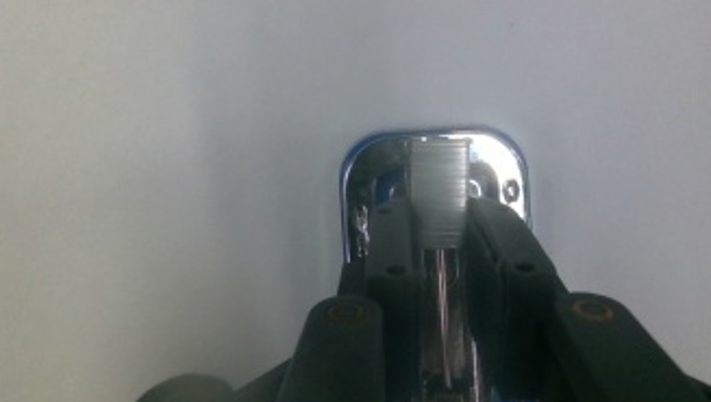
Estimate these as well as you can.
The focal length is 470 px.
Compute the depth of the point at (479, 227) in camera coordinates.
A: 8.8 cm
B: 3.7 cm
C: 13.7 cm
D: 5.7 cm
A
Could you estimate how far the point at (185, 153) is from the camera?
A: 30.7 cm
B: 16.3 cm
B
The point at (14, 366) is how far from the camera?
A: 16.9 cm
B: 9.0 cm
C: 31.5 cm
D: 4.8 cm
A
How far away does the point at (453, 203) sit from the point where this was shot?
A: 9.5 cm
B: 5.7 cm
A
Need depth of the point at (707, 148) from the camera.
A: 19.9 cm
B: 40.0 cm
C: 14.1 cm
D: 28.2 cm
C
